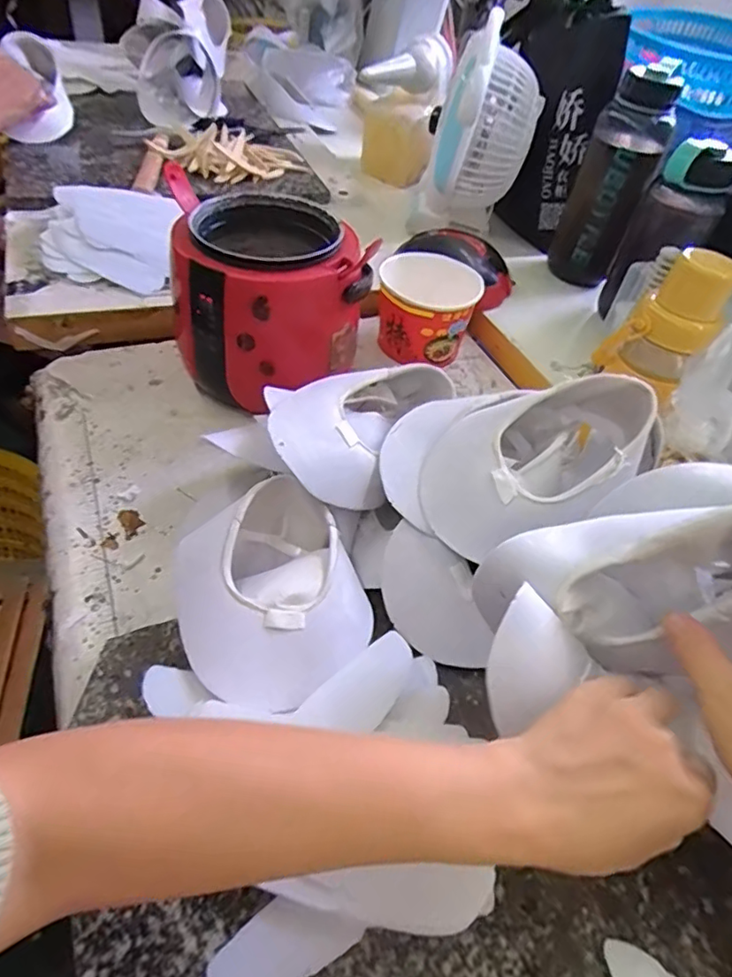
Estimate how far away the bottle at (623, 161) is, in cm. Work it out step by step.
Opposite edges: (661, 61), (571, 284)
Actual size ≈ 32.2 cm
Size in the image = √((661 − 571)² + (284 − 61)²) = 240 px
Focal length ≈ 590 px
Distance = focal length × actual size / size in the image = 590 × 32.2 / 240 = 79.2 cm
